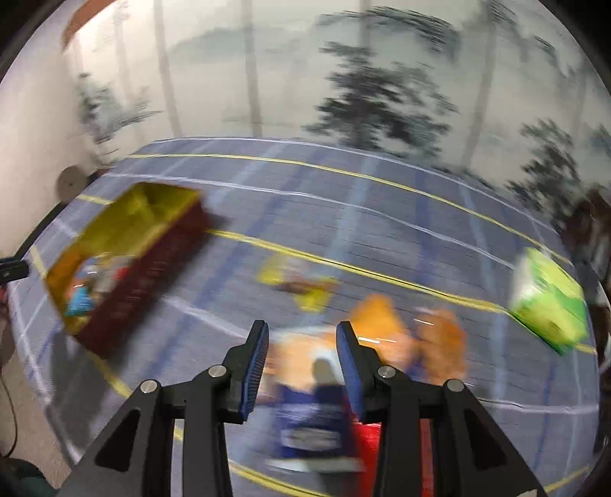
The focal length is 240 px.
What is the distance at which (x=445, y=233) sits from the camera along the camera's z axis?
0.943 feet

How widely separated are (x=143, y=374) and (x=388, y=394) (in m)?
0.210

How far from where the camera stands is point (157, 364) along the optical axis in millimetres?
173

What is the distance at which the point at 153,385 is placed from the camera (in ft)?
0.207

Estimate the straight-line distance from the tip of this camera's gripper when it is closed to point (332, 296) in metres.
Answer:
0.100

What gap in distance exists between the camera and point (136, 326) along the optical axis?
198mm

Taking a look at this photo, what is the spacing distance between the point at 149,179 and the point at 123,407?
0.525 metres

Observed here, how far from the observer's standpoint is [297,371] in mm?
163

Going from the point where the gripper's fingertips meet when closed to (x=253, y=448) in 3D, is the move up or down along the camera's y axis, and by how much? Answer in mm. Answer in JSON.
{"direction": "down", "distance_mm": 101}

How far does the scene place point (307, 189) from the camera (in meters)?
0.352

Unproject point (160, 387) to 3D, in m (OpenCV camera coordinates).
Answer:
(-0.050, 0.044, 0.064)

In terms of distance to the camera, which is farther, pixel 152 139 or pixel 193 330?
pixel 152 139

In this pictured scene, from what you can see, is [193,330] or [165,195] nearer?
[193,330]

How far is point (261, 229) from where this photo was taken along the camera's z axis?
0.948 feet

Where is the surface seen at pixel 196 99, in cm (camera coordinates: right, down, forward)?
(-52.9, -83.4, 89.0)

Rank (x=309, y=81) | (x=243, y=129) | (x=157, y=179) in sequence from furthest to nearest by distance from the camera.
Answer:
1. (x=243, y=129)
2. (x=309, y=81)
3. (x=157, y=179)

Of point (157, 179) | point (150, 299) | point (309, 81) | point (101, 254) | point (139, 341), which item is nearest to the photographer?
point (139, 341)

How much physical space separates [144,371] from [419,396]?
0.220 metres

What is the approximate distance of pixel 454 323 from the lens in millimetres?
174

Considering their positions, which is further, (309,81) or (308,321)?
(309,81)

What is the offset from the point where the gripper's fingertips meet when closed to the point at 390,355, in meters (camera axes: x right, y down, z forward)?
(0.064, 0.029, 0.023)

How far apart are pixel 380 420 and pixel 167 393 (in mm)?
75

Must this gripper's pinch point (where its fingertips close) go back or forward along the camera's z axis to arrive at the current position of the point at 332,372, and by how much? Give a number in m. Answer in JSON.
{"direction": "forward", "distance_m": 0.032}

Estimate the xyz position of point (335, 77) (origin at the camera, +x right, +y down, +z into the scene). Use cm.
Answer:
(12.9, -70.8, 67.6)

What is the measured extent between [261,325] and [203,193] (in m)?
0.325

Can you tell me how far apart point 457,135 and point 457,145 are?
4.8cm

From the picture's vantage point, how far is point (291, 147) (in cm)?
47.7
